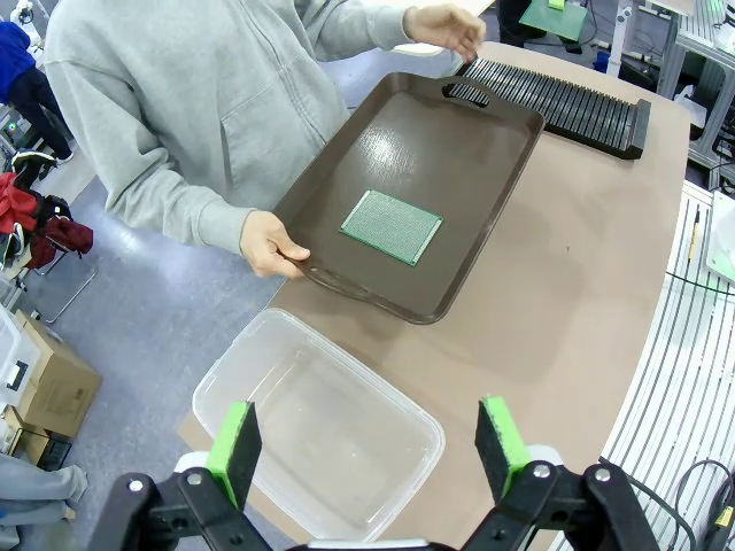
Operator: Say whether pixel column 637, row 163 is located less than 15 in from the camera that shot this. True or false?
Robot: False.
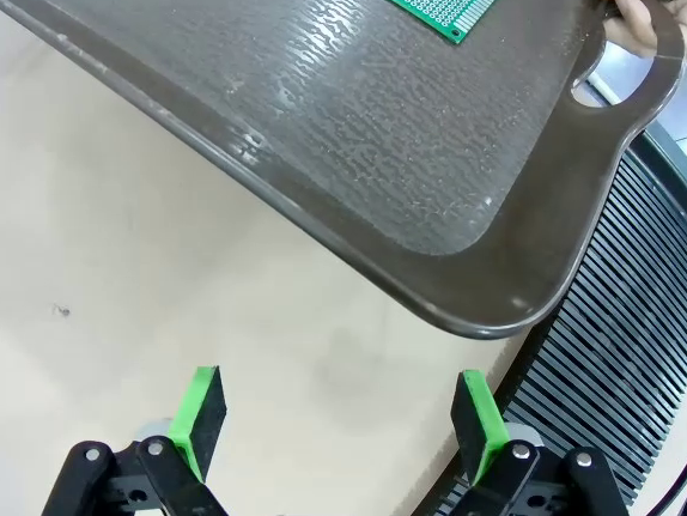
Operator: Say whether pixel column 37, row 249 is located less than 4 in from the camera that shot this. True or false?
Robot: False.
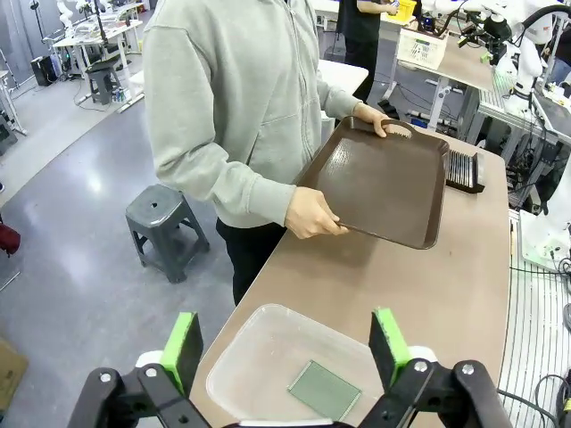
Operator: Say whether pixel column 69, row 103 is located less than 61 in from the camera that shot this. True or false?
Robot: False.
